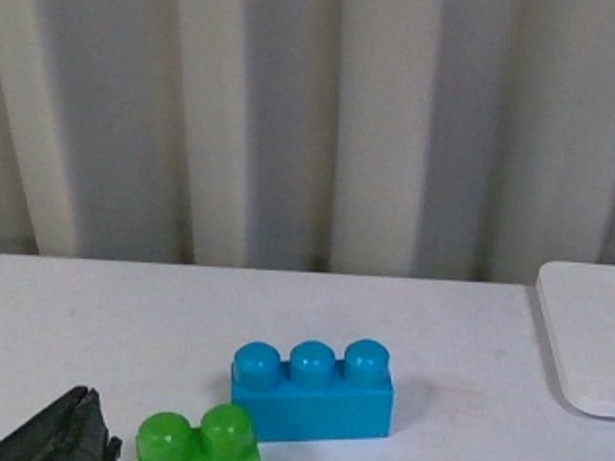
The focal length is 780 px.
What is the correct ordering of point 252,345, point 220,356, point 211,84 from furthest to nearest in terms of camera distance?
1. point 211,84
2. point 220,356
3. point 252,345

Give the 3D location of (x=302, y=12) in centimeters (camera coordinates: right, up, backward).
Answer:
(-0.3, 17.3, -62.8)

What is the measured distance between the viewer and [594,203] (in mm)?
640

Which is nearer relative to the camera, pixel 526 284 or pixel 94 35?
pixel 94 35

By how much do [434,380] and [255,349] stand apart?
148mm

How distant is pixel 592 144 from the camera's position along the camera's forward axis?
0.62m

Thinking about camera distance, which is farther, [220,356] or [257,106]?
[257,106]

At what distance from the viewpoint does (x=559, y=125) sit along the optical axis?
0.62 m

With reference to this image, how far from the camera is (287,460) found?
46.8 centimetres

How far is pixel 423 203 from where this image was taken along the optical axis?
2.188 ft

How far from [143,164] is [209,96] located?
0.11m

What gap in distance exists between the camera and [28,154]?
664 millimetres

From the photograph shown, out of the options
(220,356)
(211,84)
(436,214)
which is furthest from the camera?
(436,214)

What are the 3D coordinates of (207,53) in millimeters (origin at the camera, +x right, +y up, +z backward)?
(-77, 136, -614)

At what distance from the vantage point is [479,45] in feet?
2.04

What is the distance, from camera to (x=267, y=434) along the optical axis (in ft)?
1.55

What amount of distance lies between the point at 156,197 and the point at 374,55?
9.72 inches

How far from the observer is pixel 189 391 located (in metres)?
0.52

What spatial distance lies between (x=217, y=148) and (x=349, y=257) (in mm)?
155

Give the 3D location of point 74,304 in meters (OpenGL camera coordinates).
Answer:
(-0.179, -0.058, -0.606)

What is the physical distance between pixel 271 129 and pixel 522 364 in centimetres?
28.0

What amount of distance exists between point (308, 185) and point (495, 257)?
18.8 cm

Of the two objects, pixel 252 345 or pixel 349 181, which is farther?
pixel 349 181
